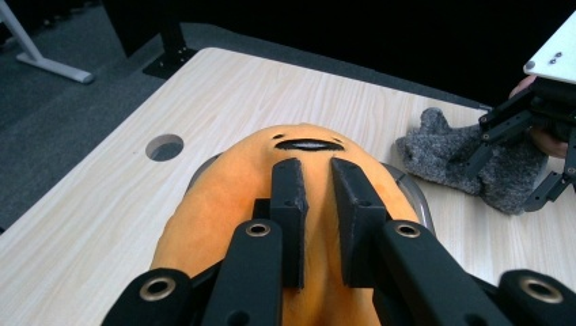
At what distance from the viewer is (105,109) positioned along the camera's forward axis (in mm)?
1424

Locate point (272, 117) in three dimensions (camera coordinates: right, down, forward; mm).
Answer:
(-23, -68, 438)

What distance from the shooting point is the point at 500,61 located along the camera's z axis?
101.1cm

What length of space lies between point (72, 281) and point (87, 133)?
1270mm

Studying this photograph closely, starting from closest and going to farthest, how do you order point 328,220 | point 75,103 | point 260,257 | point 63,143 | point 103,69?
point 260,257 → point 328,220 → point 63,143 → point 75,103 → point 103,69

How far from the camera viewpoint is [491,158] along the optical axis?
349 millimetres

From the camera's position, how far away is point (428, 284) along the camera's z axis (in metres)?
0.054

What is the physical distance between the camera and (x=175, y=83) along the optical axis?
485 mm

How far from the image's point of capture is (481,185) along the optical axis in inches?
13.63

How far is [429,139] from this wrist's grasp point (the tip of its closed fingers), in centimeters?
28.1

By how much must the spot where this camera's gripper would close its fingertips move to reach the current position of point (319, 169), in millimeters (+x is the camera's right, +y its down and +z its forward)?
(1, -5, -11)

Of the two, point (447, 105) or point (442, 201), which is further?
point (447, 105)

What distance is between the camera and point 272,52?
1.639m

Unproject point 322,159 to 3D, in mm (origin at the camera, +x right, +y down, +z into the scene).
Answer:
(12, -1, 106)

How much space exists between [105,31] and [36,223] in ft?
6.710

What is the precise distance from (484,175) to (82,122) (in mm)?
1579

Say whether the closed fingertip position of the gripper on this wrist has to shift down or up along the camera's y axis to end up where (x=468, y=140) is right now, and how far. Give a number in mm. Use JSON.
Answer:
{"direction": "up", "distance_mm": 34}

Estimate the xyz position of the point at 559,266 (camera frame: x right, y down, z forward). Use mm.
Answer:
(283, 108, 307)

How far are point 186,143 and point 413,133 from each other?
11.48 inches

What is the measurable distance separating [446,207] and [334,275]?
0.316 m

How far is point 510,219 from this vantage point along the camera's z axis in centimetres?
34.0

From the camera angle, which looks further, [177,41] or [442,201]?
[177,41]

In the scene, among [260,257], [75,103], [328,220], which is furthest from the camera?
[75,103]

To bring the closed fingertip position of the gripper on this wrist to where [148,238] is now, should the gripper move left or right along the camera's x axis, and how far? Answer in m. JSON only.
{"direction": "left", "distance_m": 0.158}

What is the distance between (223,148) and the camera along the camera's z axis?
15.63 inches

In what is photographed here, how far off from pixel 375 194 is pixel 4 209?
57.59 inches

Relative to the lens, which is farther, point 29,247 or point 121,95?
point 121,95
